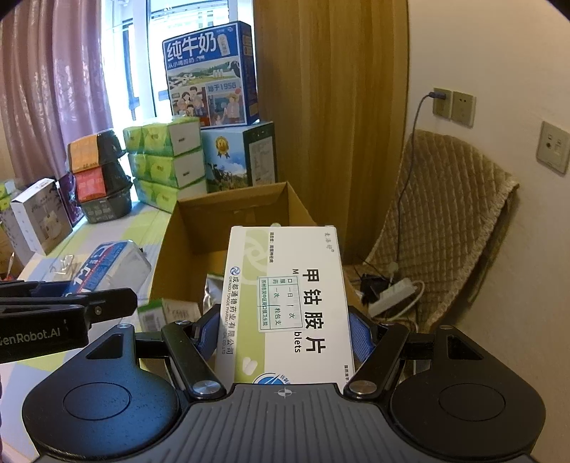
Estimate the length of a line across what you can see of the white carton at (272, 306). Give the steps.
True size ≈ 6.3 cm
Endpoints: (221, 306), (347, 308)
Size in pixels = √((347 - 221)² + (308 - 306)²) = 126 px
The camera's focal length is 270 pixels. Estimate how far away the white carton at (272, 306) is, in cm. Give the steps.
Depth = focal length × true size / size in pixels = 270 × 6.3 / 126 = 13.5 cm
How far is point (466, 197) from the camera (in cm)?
52.8
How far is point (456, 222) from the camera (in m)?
0.569
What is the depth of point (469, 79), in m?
0.461
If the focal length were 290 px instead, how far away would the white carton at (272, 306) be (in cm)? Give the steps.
Depth = focal length × true size / size in pixels = 290 × 6.3 / 126 = 14.5 cm
